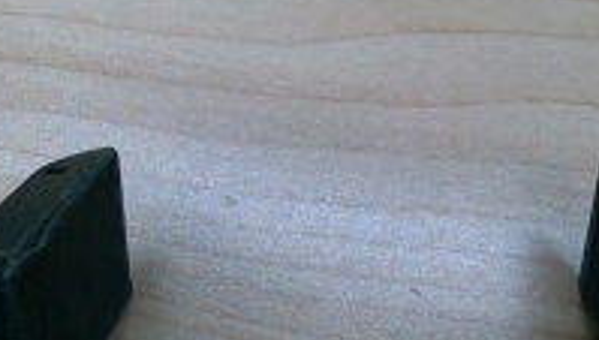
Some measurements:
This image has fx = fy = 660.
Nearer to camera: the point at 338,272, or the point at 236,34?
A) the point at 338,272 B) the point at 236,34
A) the point at 338,272
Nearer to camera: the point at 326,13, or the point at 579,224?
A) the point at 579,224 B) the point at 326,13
A) the point at 579,224
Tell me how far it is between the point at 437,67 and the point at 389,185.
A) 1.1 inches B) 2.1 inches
A) 1.1 inches
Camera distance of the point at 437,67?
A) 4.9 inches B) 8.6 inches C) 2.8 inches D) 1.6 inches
A) 4.9 inches
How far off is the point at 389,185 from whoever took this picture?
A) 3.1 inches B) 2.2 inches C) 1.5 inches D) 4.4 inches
D) 4.4 inches
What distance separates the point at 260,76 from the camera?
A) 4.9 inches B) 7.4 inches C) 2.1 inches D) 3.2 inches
A) 4.9 inches
